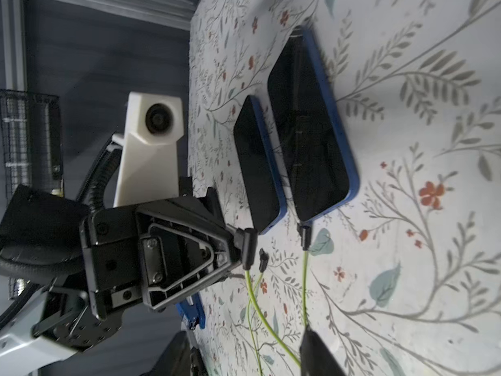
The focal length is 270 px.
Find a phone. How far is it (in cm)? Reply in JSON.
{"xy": [265, 193], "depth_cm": 29.6}
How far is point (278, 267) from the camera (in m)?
0.284
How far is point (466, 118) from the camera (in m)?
0.123
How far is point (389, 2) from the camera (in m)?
0.159
